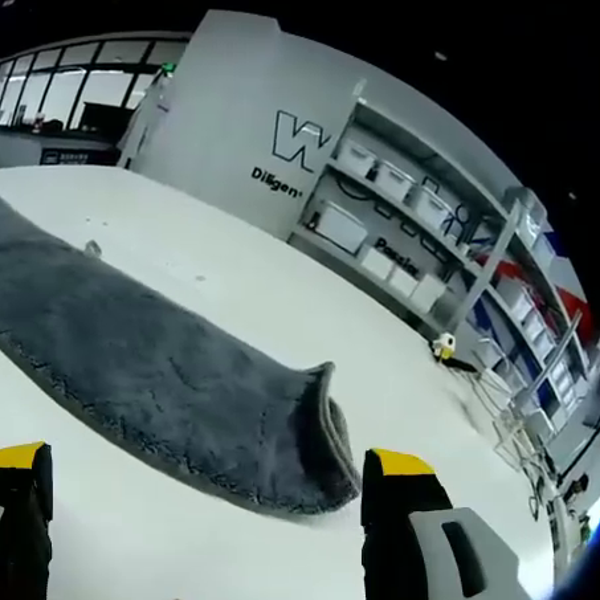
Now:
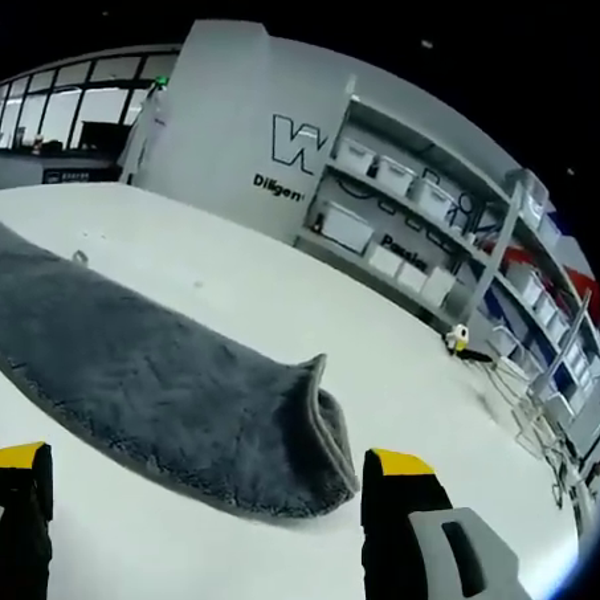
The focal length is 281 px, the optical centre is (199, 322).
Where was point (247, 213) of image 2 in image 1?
[243, 206]
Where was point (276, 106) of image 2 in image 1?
[280, 102]
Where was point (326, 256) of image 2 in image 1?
[321, 255]
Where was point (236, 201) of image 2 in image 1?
[233, 193]
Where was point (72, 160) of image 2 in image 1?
[71, 141]
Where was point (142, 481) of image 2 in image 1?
[170, 481]
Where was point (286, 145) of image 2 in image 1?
[288, 141]
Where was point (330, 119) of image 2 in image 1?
[334, 120]
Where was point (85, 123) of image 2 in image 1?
[87, 104]
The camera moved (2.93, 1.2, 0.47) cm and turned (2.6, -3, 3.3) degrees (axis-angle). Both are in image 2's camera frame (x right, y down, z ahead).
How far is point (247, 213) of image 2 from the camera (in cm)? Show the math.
Same point in image 1: (243, 206)
Lens distortion: too large to triangulate
Estimated depth: about 247.8 cm
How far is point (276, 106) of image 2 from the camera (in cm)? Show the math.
Same point in image 1: (280, 102)
Lens distortion: too large to triangulate
Estimated depth: about 194.2 cm
